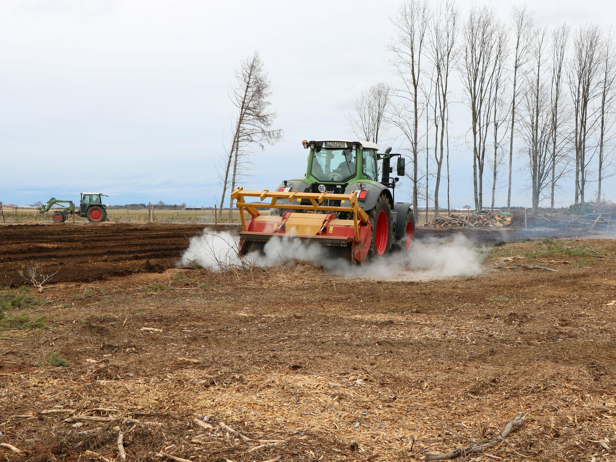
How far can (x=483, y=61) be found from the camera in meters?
32.3

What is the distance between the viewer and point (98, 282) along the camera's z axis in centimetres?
877

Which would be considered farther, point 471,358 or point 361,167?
point 361,167

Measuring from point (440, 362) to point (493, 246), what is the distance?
12.4 meters

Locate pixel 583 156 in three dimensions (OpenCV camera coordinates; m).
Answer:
(18.68, -5.03, 34.47)

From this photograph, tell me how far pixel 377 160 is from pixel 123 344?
8.36 m

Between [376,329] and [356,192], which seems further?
[356,192]

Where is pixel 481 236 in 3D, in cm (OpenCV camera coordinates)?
(713, 24, 2095)

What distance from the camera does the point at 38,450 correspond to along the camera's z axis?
9.02 ft

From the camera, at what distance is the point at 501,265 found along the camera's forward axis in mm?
11204

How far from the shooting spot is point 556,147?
35.6 m

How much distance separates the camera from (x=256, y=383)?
12.4 ft

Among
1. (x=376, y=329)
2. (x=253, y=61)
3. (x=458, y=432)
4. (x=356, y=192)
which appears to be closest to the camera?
(x=458, y=432)

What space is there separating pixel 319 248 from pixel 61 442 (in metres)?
6.89

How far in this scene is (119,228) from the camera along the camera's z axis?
2478cm

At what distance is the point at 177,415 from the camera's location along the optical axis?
10.4 feet

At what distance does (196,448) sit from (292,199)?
277 inches

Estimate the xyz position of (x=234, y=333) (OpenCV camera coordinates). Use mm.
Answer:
(-767, 1077, 5410)

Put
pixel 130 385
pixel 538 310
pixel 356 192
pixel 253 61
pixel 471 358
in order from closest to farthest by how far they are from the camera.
1. pixel 130 385
2. pixel 471 358
3. pixel 538 310
4. pixel 356 192
5. pixel 253 61

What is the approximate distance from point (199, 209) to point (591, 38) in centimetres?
5745

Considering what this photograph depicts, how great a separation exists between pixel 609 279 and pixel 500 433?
23.4 ft

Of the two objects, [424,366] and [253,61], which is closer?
[424,366]

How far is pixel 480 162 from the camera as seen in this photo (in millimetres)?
33514
